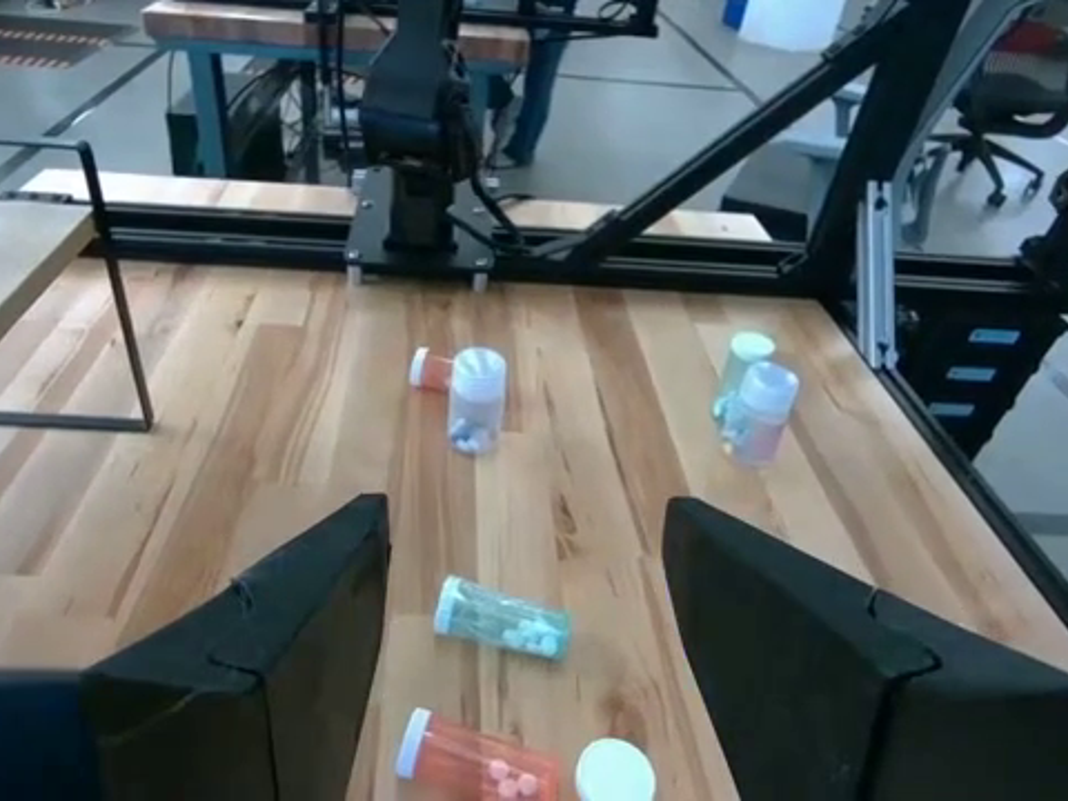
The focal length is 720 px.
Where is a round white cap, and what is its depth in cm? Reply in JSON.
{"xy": [626, 766], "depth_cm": 30.3}
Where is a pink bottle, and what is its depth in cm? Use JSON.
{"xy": [457, 759], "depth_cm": 30.1}
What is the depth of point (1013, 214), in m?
2.895
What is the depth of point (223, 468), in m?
0.423
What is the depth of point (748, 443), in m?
0.451
